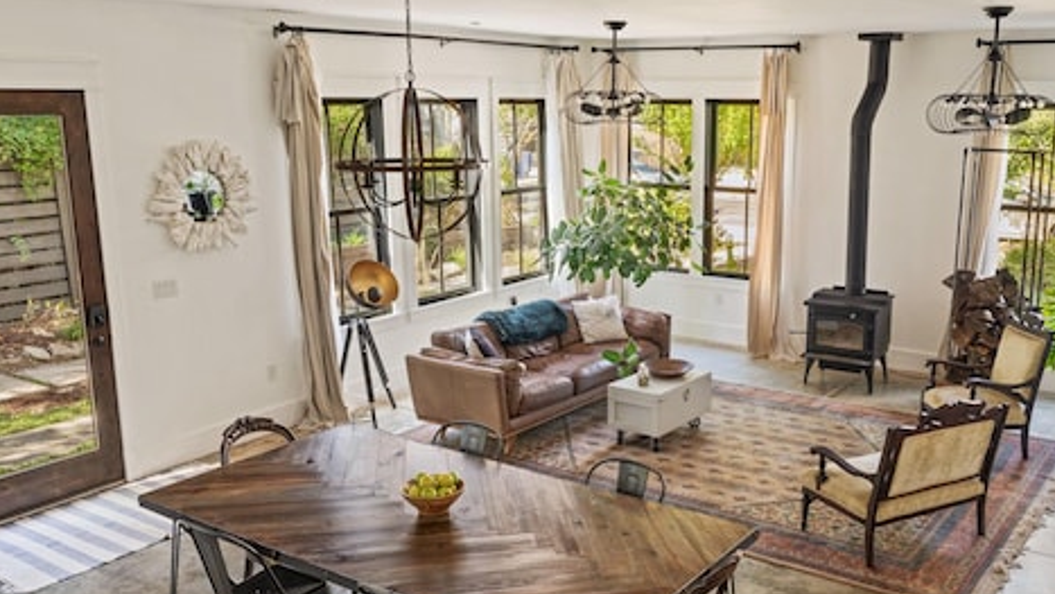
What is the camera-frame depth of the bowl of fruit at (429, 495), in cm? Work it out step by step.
Opposite edges: (402, 493), (463, 493)
True size parallel to the image plane: about 25.6 cm
Size in pixels = 463 - 402 = 61 px
Focal length: about 960 px
Distance = focal length * true size / size in pixels = 960 * 25.6 / 61 = 402.9 cm
